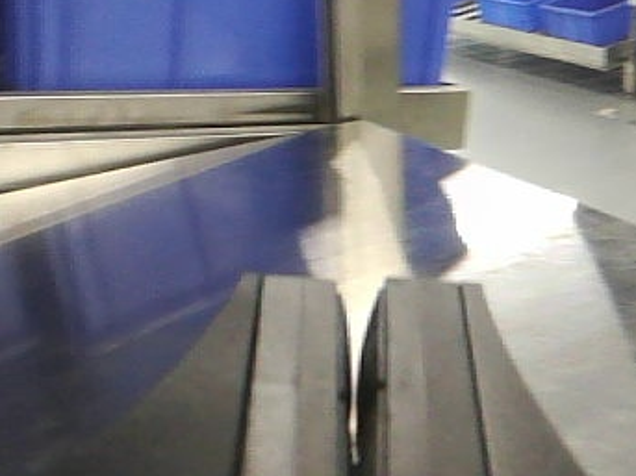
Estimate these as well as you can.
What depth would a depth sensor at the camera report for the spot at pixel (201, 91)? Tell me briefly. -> Approximately 31.4 inches.
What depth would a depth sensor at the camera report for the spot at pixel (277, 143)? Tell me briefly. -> Approximately 31.2 inches.
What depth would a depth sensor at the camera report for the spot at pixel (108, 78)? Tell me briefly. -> Approximately 30.8 inches.
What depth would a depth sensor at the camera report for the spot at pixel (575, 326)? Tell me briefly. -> Approximately 18.1 inches.
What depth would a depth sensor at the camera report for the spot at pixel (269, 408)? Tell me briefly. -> Approximately 3.5 inches.
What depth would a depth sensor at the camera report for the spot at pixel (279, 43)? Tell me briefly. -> Approximately 31.5 inches.
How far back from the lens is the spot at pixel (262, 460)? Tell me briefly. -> Somewhere near 3.2 inches.
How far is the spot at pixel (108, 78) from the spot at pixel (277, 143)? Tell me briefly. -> My estimate is 6.1 inches.
